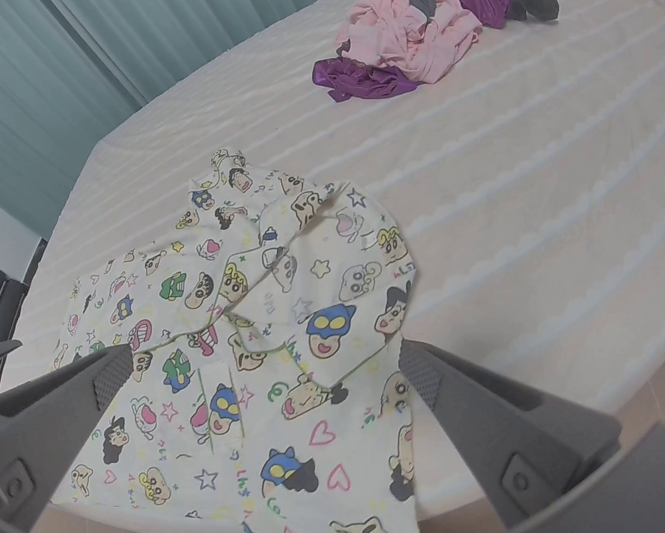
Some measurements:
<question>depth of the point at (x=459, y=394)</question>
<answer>Approximately 7.6 cm</answer>
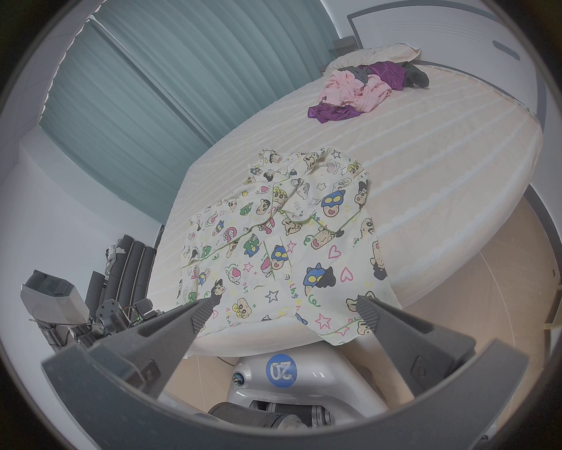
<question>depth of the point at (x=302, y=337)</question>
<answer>Approximately 22.6 cm</answer>
